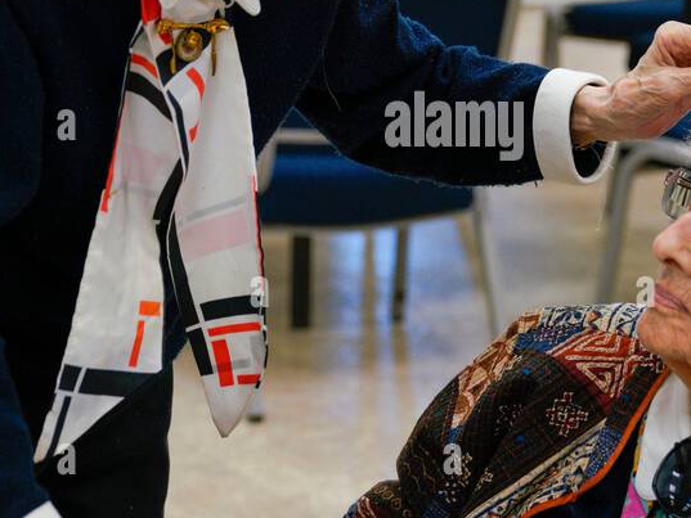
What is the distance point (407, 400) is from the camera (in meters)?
3.58

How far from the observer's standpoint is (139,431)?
1621 mm

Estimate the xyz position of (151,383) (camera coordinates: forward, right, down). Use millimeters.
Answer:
(1615, -179, 115)

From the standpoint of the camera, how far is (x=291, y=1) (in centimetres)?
154

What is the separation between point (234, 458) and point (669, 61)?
1816mm

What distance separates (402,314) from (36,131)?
2.77m

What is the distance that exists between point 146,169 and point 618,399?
1.87 ft

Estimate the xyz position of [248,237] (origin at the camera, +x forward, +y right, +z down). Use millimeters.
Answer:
(1500, -83, -19)

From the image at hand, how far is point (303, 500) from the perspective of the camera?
10.3 feet

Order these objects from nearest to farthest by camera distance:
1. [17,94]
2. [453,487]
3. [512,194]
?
[17,94]
[453,487]
[512,194]

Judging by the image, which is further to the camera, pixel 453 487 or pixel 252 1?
pixel 453 487

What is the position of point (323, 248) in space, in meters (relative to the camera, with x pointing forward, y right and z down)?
(4.55, -0.06, -0.03)

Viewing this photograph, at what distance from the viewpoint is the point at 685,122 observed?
3.59 m

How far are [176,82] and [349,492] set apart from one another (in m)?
1.86

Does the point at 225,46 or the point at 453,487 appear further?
the point at 453,487

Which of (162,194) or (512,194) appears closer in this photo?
(162,194)

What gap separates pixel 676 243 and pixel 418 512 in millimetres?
397

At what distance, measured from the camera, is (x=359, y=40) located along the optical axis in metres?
1.67

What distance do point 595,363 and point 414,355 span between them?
206 cm

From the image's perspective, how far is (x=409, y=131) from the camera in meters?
1.74

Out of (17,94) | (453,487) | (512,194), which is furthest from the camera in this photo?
(512,194)

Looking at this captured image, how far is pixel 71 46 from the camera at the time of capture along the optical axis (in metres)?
1.34

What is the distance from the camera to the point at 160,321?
4.88 ft
